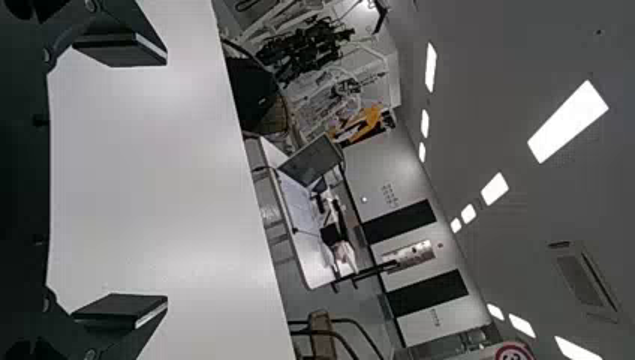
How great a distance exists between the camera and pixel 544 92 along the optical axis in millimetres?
2882

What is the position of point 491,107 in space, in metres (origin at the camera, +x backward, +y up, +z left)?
(-4.027, 0.887, -2.107)

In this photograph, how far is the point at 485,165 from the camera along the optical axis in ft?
16.538

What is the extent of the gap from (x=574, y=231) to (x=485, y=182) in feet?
6.901

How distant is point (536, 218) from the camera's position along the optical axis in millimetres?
4004

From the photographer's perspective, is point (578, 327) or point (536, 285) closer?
point (578, 327)

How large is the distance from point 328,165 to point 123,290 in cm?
121.7

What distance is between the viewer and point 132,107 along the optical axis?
374 millimetres

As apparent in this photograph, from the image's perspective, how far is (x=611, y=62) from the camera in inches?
81.90

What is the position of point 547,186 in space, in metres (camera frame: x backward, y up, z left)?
(-3.456, -0.088, -2.406)

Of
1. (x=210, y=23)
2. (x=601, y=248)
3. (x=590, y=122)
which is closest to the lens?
(x=210, y=23)

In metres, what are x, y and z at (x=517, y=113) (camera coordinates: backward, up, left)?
(-3.497, 0.706, -2.108)

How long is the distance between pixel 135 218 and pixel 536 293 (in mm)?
5975

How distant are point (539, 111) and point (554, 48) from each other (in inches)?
27.26

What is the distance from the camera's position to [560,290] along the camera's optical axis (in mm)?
4065

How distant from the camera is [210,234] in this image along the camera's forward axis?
43.3 centimetres

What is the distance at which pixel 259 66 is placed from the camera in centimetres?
154.9

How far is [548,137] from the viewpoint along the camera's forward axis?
3.001 meters

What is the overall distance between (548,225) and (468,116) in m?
1.951

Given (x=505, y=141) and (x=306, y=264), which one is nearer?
(x=306, y=264)

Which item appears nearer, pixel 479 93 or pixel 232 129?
pixel 232 129

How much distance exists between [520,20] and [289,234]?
2970 mm

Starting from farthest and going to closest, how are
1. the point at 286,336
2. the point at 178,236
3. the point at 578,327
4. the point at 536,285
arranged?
the point at 536,285 → the point at 578,327 → the point at 286,336 → the point at 178,236
